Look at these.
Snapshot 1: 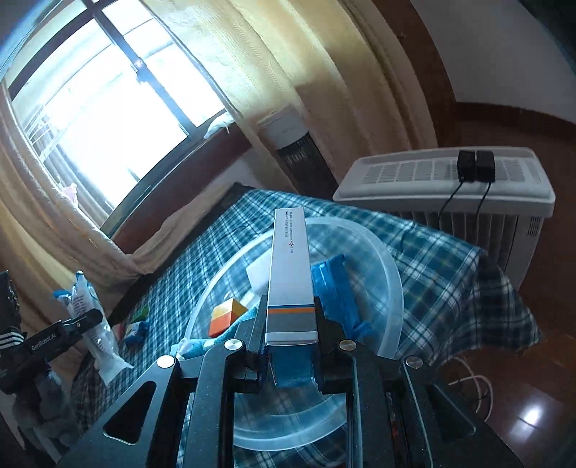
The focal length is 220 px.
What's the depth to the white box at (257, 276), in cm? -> around 22.7 centimeters
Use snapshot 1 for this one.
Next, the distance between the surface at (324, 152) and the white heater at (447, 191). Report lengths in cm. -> around 40.4 centimeters
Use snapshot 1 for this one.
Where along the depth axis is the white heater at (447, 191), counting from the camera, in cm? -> around 34.9 centimeters
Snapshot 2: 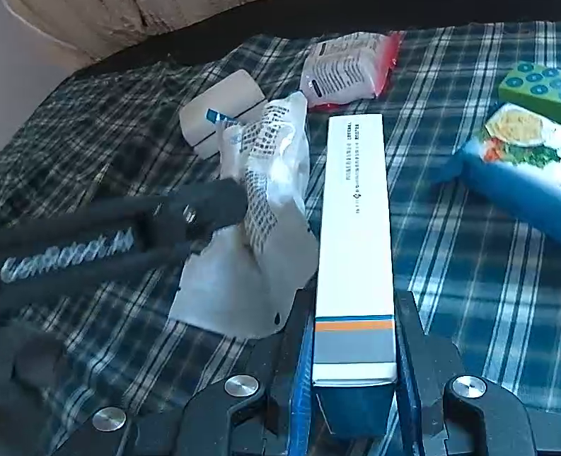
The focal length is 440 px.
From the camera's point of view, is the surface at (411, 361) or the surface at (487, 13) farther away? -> the surface at (487, 13)
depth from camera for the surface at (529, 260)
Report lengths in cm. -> around 15.2 centimeters
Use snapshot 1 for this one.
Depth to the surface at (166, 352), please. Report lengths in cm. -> around 26.6 centimeters
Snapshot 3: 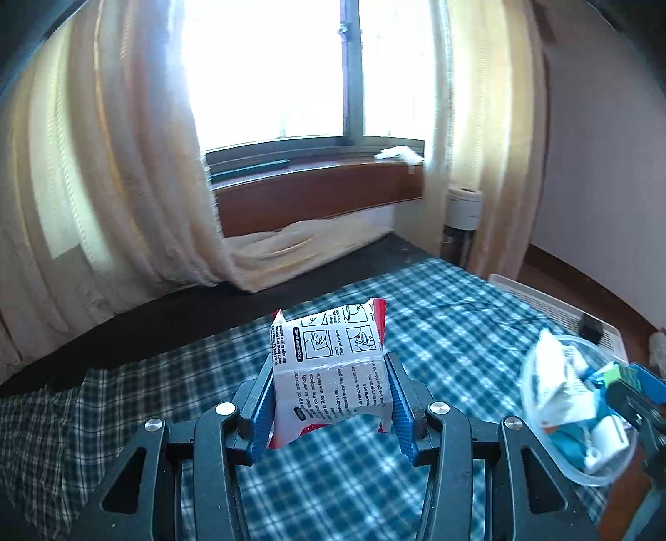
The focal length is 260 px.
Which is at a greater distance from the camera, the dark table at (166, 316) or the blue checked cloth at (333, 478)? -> the dark table
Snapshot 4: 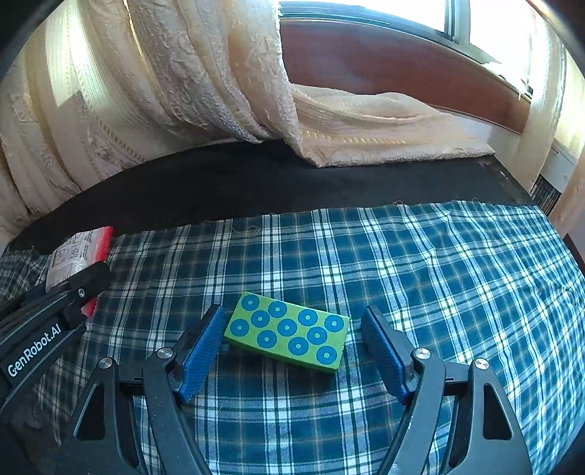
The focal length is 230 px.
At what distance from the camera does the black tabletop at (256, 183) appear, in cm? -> around 20.3 centimeters
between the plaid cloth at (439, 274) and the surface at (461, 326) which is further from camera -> the plaid cloth at (439, 274)
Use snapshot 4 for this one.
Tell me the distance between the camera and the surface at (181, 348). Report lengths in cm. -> around 7.5 centimeters
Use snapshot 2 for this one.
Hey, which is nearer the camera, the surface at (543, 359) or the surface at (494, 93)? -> the surface at (543, 359)
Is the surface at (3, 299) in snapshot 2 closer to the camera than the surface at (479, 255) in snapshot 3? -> yes
